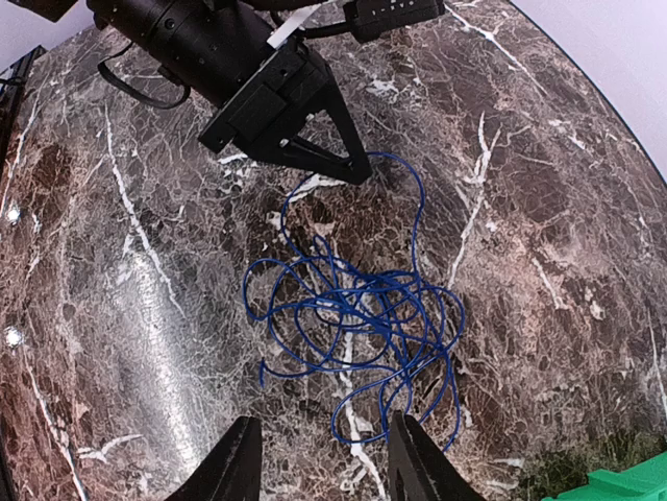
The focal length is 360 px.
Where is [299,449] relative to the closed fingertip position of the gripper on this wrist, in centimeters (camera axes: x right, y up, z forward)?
(-1.6, -7.5, 11.2)

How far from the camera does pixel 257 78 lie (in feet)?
0.484

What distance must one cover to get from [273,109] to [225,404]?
18.5cm

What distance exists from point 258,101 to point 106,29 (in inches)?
18.82

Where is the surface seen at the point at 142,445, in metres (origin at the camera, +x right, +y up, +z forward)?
(-0.132, -0.141, 0.211)

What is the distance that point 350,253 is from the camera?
0.249 m

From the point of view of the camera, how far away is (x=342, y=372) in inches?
8.72

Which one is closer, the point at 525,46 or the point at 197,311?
the point at 197,311

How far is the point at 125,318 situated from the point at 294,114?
0.198m

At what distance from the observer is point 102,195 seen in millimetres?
289

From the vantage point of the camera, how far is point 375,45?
0.324m

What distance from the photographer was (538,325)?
21.8 cm

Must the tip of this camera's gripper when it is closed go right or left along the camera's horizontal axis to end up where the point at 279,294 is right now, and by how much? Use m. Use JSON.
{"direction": "left", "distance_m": 0.030}

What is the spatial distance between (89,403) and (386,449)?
8.92 inches

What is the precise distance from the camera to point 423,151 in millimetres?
273

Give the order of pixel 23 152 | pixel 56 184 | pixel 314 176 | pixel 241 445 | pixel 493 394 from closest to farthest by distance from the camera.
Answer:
pixel 241 445 < pixel 493 394 < pixel 314 176 < pixel 56 184 < pixel 23 152

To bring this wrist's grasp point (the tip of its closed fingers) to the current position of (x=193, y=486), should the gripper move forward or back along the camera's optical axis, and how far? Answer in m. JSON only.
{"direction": "back", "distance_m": 0.035}

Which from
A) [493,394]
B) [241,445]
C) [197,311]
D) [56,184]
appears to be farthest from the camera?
[56,184]

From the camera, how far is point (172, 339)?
238 mm

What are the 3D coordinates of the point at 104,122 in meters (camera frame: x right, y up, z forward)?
(-0.241, 0.141, 0.326)

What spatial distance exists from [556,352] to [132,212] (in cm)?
35.3

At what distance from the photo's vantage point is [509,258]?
9.32 inches

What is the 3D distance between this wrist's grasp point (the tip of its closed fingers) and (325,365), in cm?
13.2

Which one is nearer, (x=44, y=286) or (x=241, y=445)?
(x=241, y=445)

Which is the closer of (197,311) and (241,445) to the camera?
(241,445)

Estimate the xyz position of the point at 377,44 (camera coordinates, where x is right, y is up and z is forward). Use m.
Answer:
(0.056, 0.213, 0.325)

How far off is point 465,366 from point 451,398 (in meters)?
0.022
